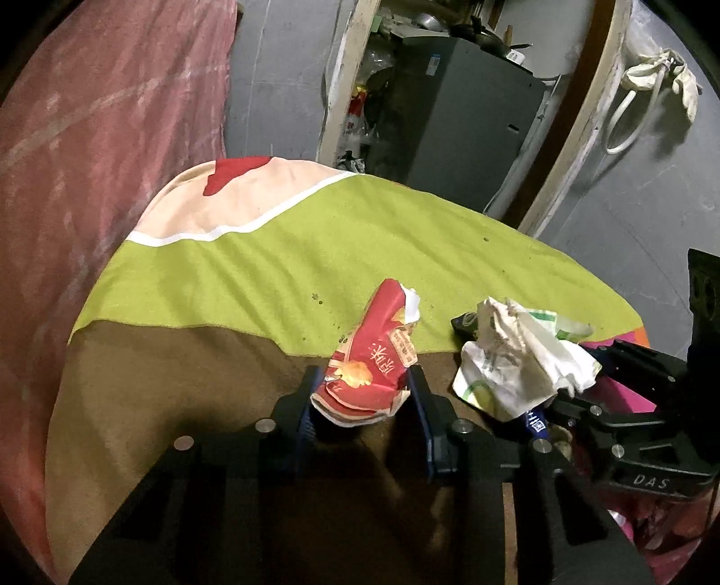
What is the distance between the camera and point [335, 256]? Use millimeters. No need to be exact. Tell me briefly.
Seen from the camera, point [335, 256] lies at a depth of 160 mm.
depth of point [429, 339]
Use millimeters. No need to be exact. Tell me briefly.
In this image, the depth of point [429, 339] is roughly 140 mm.
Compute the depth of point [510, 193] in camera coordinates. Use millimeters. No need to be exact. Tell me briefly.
In this image, the depth of point [510, 193] is roughly 923 mm.
